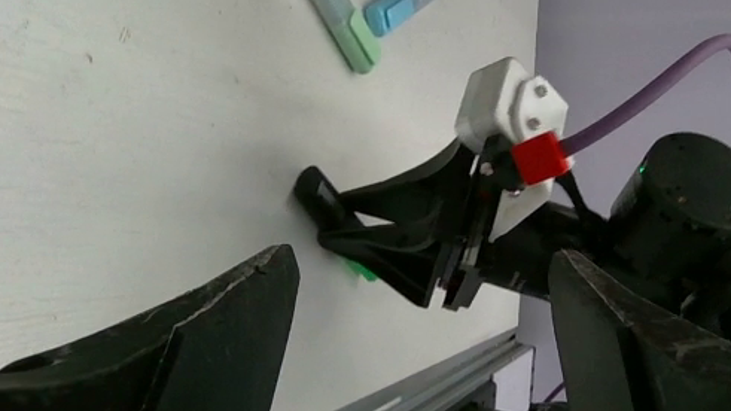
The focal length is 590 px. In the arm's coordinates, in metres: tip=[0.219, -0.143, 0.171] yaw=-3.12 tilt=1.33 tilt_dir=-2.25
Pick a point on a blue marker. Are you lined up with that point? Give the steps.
Blue marker: at (387, 12)
Spot straight below the gripper: (16, 231)
Offset right in the image ≈ 0.236 m
Offset up in the image ≈ 0.130 m
Image right, in the arm's axes = (cos(yaw), sin(yaw)) = (cos(-3.12), sin(-3.12)) = (-1.000, -0.022)
Image up, in the arm's axes = (-sin(yaw), cos(yaw)) = (0.022, -1.000)
Move = offset right * image right + offset up * image up = 0.236 * (-1.000, -0.022) + 0.130 * (0.022, -1.000) = (-0.233, -0.135) m
New position = tip + move = (0.219, -0.143) + (-0.233, -0.135) = (-0.014, -0.278) m
Distance to move = sqrt((-0.233)^2 + (-0.135)^2) = 0.269 m
Lined up (within 0.02 m)? 0.269 >= 0.02, so no
